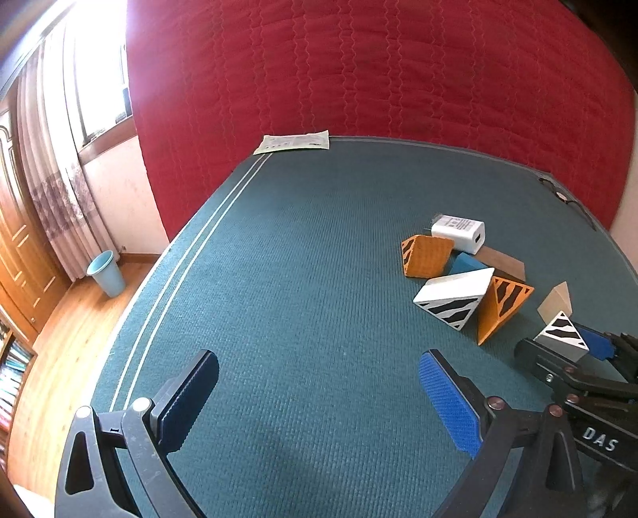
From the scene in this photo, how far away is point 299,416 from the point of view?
0.388 feet

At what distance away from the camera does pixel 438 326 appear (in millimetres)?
151

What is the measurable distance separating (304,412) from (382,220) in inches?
7.52

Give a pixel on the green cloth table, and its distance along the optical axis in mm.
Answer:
(298,259), 204 mm

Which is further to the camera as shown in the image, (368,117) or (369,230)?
(368,117)

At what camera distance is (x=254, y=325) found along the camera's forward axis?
0.530 feet

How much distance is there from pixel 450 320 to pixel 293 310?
0.108 meters

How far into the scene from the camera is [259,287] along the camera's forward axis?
0.185 metres

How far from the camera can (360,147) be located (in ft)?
1.353

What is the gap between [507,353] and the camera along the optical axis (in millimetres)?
129

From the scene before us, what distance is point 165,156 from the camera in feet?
1.862

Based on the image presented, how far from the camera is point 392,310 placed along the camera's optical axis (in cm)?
16.4

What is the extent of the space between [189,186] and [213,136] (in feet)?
0.608

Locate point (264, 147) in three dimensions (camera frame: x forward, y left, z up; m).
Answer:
(0.436, 0.112, 0.267)

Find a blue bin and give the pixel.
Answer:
[105, 273]

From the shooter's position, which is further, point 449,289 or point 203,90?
point 203,90

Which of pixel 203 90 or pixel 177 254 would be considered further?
pixel 203 90

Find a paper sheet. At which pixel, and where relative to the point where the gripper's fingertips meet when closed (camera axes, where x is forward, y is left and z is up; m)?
(295,141), offset (0.306, 0.049, 0.311)

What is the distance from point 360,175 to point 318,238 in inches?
6.19

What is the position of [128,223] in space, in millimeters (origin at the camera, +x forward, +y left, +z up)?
(1224, 1252, 368)
